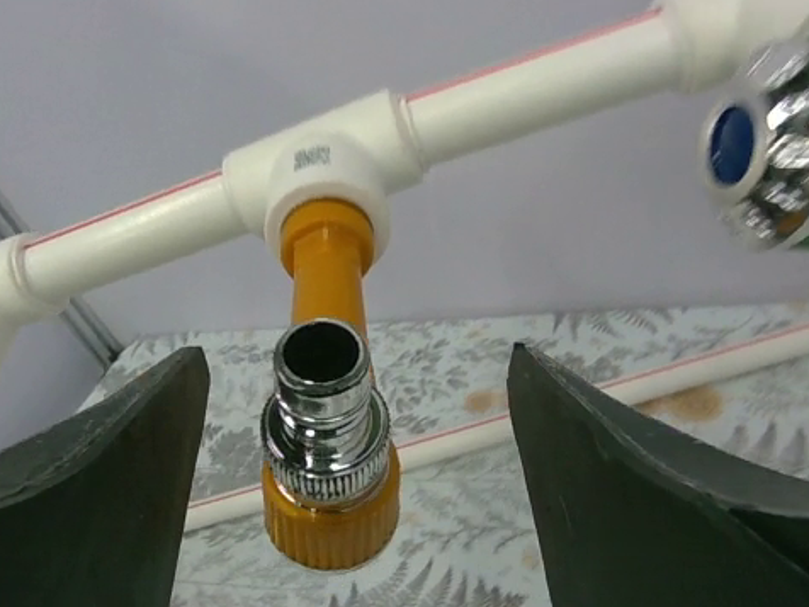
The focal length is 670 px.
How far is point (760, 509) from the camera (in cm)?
6.2
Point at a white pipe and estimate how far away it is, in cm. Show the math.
Position in the image: (600, 70)
Edge pixels: (416, 134), (675, 44)
Span in the image = √((675 - 416)² + (134 - 44)²) = 274 px
Physical span ≈ 8.2 cm
Depth = focal length · physical span / span in the image = 670 · 8.2 / 274 = 20.1 cm
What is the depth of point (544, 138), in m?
0.578
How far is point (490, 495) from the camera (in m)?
0.551
